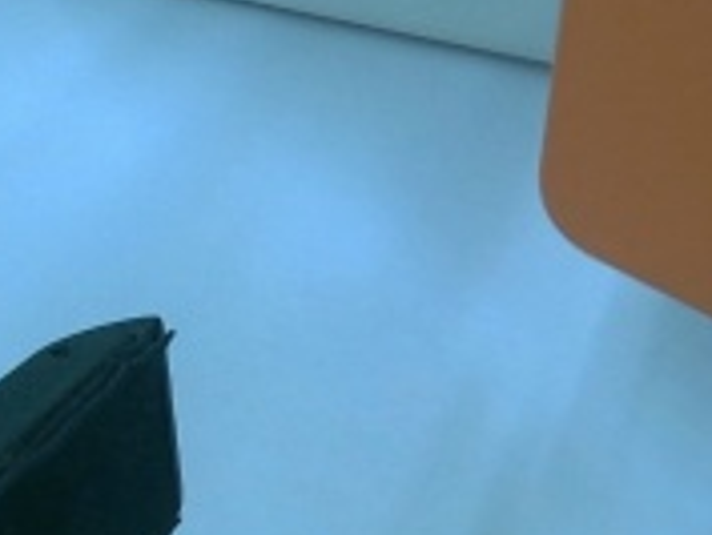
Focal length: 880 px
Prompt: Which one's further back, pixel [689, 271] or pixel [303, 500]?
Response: pixel [303, 500]

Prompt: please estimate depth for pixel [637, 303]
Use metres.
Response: 0.226

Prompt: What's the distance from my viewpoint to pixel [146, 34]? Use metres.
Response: 0.322

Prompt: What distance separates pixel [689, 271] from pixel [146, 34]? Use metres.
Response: 0.230

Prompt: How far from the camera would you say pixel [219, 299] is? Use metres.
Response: 0.242

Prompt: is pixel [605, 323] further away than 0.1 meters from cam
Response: Yes

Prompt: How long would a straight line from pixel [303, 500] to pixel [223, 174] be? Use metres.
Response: 0.111

